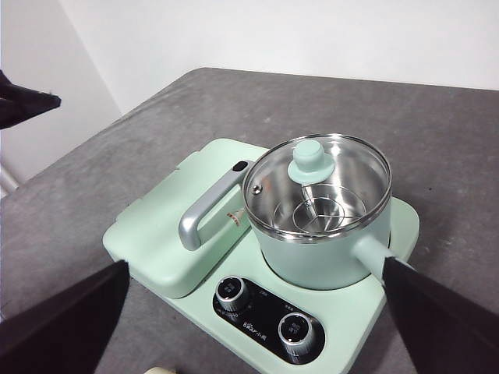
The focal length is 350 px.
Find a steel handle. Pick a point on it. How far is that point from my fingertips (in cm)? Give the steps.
Where the fingertips would meet: at (258, 270), depth ≈ 12.3 cm
Steel handle: at (192, 216), depth ≈ 40.6 cm
Forward = object depth − fingertip depth = 40.6 − 12.3 = 28.3 cm
Right of the fingertips ≈ -7.4 cm
Down from the fingertips ≈ 0.6 cm
Total distance = √(forward² + right² + down²) = √(28.3² + (-7.4)² + 0.6²) = 29.3 cm
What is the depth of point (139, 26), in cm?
114.3
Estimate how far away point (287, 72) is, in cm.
91.3
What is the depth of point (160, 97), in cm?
100.8
